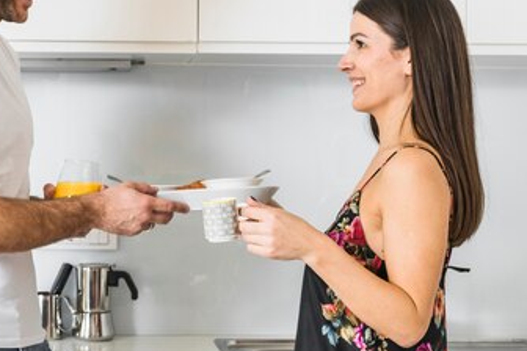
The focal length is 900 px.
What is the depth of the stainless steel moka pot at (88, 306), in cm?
222.1
